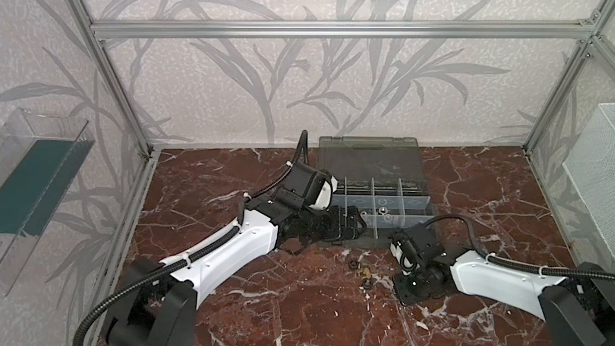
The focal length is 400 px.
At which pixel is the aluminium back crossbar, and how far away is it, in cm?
(555, 29), 96.9 cm
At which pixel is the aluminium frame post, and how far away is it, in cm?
(555, 98), 111.4 cm
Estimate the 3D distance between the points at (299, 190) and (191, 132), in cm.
67.9
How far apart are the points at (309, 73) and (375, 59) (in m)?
0.179
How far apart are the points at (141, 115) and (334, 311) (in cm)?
79.2
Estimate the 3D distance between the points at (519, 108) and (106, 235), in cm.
121.5
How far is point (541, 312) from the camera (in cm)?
49.7
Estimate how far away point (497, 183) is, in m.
1.152
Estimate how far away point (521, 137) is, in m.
1.267
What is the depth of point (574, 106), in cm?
108.7
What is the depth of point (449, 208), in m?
1.102
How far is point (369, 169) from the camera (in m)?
1.199
